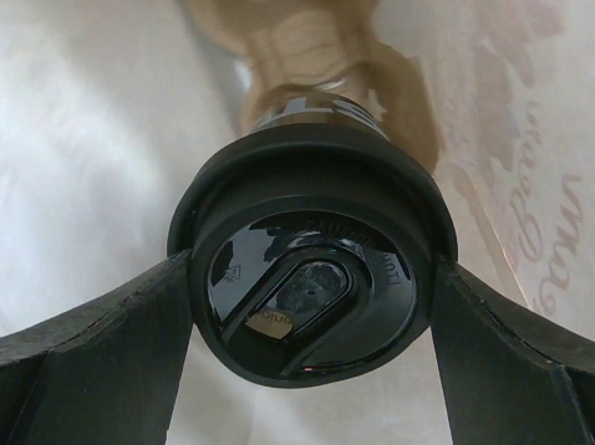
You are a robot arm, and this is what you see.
Between the surface at (x=532, y=402) and the surface at (x=55, y=280), the one lying at greater depth is the surface at (x=55, y=280).
The estimated depth of the surface at (x=449, y=327) from the camera is 121 mm.
The picture puts the surface at (x=359, y=316) at a depth of 146 mm.
